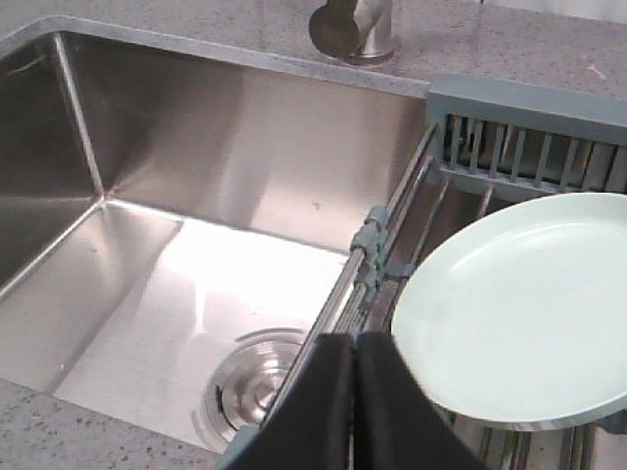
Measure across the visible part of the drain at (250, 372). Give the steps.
Real span ≈ 9.5 cm
Edges: (218, 434), (269, 337)
Apparent span = √((269 - 218)² + (434 - 337)²) = 110 px
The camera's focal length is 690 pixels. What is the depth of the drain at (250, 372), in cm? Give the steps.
Distance from the camera = focal length × real span / apparent span = 690 × 9.5 / 110 = 59.6 cm
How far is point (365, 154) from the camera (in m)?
0.600
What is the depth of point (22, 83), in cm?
61.7
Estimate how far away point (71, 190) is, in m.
0.707
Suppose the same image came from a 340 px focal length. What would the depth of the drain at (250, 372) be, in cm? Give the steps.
Distance from the camera = focal length × real span / apparent span = 340 × 9.5 / 110 = 29.4 cm
